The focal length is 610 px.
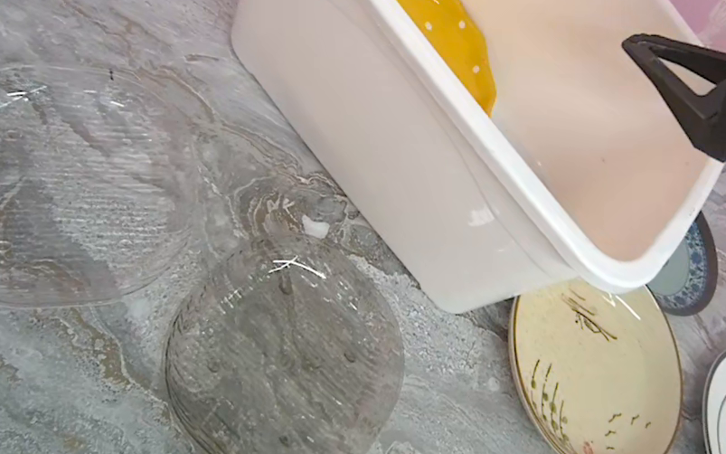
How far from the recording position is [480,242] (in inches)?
15.15

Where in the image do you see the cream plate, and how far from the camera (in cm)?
[596,394], 50.2 cm

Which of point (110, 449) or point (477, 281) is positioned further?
point (477, 281)

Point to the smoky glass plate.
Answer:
[287,376]

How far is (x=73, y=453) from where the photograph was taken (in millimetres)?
358

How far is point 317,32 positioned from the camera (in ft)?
1.233

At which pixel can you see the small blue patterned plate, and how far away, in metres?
(693, 263), 0.605 metres

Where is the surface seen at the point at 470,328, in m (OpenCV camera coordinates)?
(0.088, 0.074, 0.484)

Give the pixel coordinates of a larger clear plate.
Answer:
[51,188]

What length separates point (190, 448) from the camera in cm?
38.0

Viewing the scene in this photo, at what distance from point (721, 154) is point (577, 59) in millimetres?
225

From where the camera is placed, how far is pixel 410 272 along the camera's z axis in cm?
46.8

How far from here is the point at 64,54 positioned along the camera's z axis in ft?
1.391

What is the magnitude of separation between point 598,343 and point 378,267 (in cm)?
21.1

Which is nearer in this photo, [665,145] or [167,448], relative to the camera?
[167,448]

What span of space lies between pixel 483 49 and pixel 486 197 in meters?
0.225

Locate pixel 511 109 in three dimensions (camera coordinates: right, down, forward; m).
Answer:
(0.142, -0.104, 0.556)

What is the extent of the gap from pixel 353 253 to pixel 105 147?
0.592 ft

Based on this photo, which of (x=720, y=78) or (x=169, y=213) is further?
(x=169, y=213)

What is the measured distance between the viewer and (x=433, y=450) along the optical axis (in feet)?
1.437

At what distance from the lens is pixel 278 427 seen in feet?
1.319
